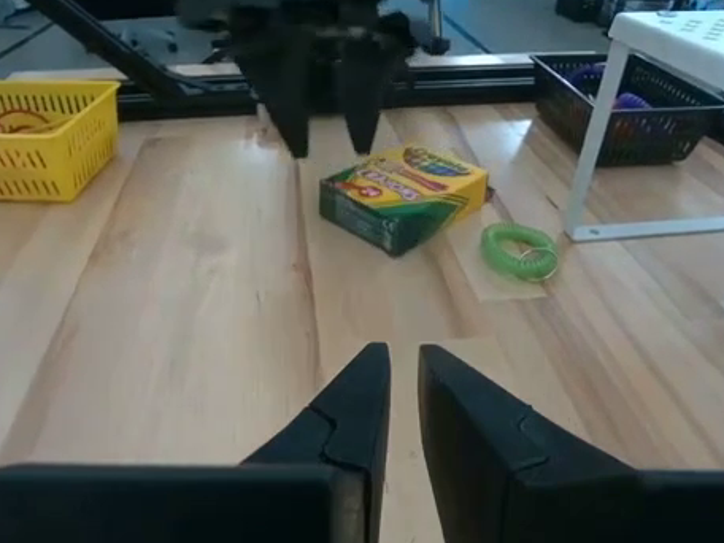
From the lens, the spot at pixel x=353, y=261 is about 32.4 centimeters away.
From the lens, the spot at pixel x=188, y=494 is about 3.4 centimeters away.
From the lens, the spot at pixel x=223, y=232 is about 35.0 centimeters away.
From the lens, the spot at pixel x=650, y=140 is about 41.0 centimeters away.
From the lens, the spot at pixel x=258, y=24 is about 27.9 centimeters away.
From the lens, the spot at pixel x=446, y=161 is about 37.7 centimeters away.
